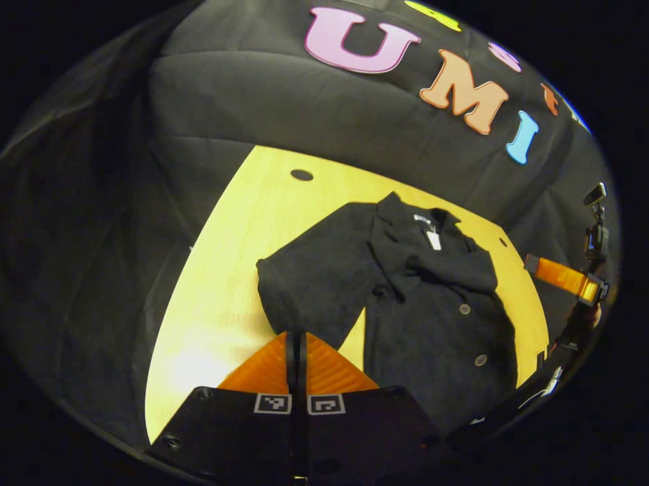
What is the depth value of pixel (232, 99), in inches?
16.2 in
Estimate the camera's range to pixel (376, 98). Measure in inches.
17.6 in
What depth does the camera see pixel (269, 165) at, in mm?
446 mm
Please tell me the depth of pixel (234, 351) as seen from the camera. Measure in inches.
7.0 in
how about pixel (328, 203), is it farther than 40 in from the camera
no
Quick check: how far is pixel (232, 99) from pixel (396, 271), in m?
0.607 m
